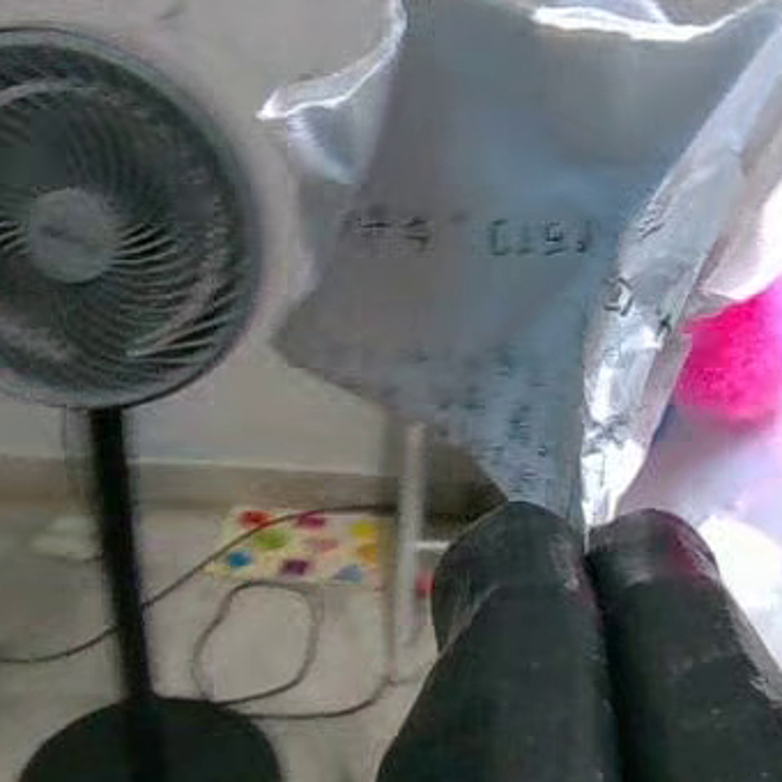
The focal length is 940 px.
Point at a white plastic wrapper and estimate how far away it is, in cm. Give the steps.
Pixel: (525, 175)
Endpoints: (331, 76), (708, 259)
Apparent size = √((708 - 331)² + (259 - 76)²) = 419 px
Physical size ≈ 5.1 cm
Distance = focal length × physical size / apparent size = 940 × 5.1 / 419 = 11.4 cm
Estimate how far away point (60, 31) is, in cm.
60.4
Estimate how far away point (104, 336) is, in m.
0.711
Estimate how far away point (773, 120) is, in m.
0.105
